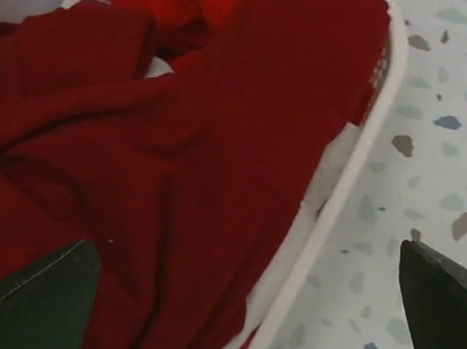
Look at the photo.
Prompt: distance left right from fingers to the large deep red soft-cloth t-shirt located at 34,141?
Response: 10.9 cm left.

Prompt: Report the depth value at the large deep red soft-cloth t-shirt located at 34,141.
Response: 25.3 cm.

